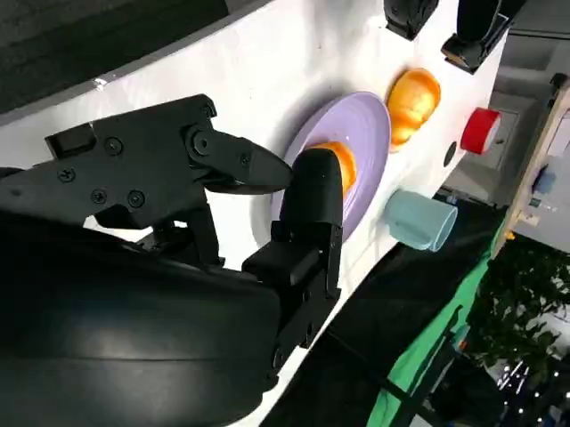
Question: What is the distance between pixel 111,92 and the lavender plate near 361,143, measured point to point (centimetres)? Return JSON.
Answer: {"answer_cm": 28.4}

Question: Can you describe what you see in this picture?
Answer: A black gripper is over a purple plate with a golden-brown bread-like item on it, with a similar item, a light teal mug and a red and white object nearby on a white table.

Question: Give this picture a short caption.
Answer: Robot gripper reaching over a tabletop

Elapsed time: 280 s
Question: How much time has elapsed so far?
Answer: 280 seconds

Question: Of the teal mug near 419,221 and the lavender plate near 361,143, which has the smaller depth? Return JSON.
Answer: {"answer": "lavender plate"}

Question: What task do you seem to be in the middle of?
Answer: I seem to be picking up or placing a bread-like item on a plate.

